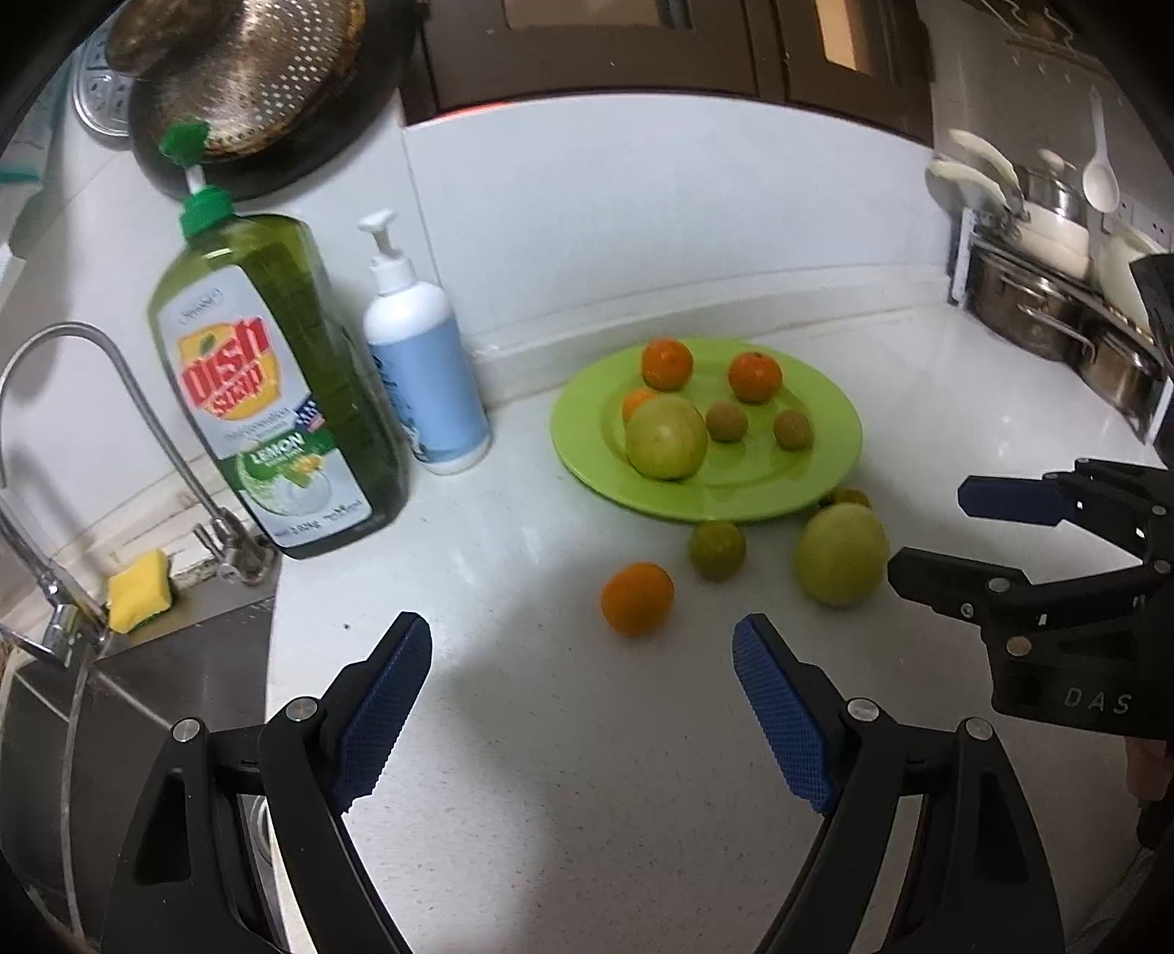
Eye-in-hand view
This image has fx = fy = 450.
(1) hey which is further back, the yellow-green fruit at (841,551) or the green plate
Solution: the green plate
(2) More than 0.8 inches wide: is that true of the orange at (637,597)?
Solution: yes
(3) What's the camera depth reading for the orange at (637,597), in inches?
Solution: about 7.6 inches
